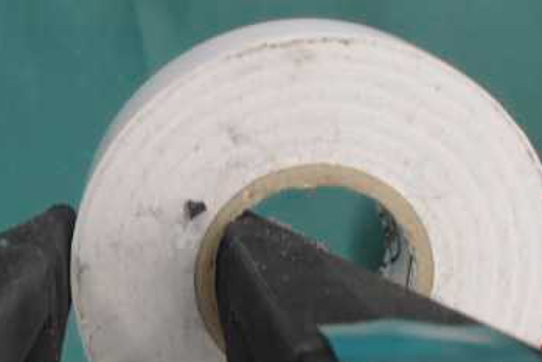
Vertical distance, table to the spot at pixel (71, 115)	0.0 cm
